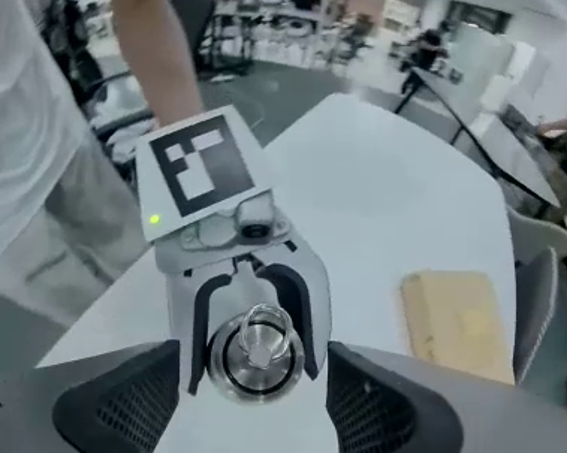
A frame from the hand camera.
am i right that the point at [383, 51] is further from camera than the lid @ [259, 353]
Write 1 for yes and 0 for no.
1
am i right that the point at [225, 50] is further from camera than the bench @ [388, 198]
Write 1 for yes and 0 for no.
1
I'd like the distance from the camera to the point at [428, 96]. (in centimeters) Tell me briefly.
The camera sees the point at [428, 96] at a depth of 289.0 cm.
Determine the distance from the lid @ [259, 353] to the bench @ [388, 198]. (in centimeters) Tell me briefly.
A straight line from the lid @ [259, 353] to the bench @ [388, 198] would be 38.7 cm long.
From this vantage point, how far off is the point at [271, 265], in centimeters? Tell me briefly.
In camera coordinates, the point at [271, 265] has a depth of 16.3 cm.
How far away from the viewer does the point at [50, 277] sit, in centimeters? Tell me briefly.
The estimated depth of the point at [50, 277] from the camera is 26.3 cm.
